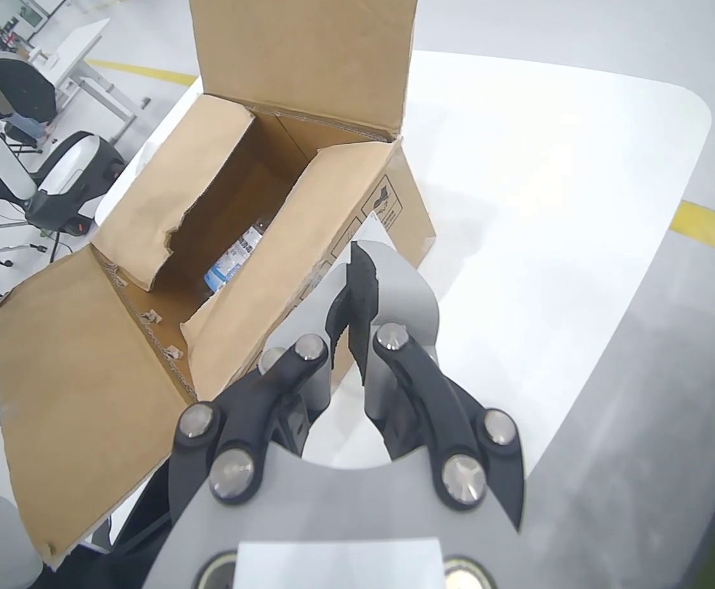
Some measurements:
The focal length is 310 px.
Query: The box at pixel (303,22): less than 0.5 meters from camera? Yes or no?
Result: Yes.
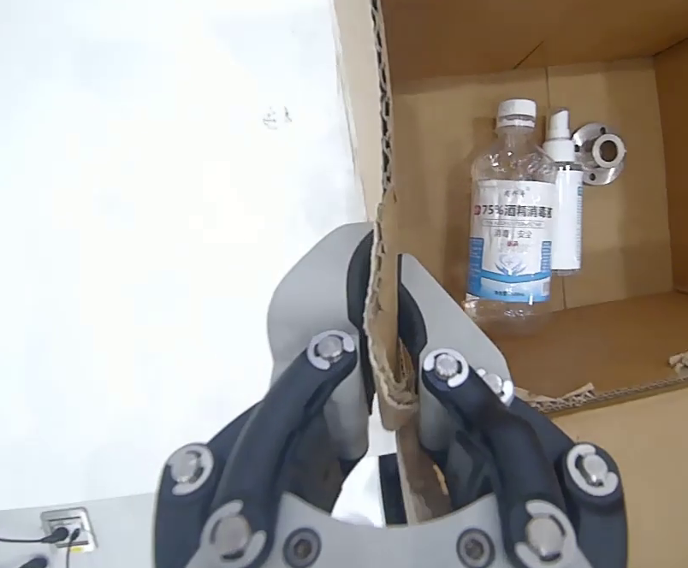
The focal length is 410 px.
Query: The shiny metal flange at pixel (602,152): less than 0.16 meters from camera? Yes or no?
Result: No.
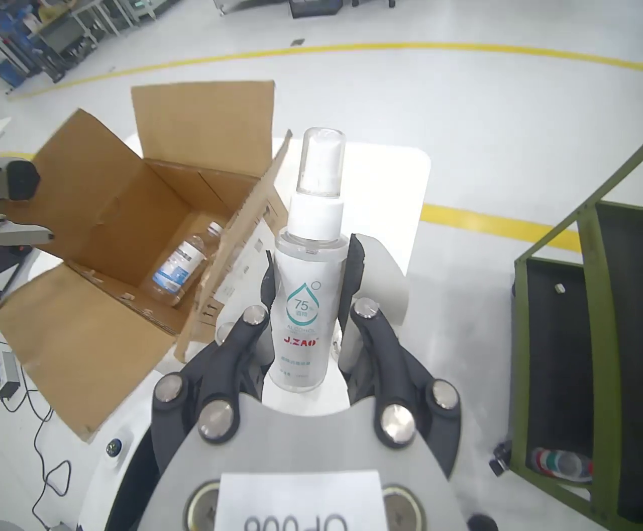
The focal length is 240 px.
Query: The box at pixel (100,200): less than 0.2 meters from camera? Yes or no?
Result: No.
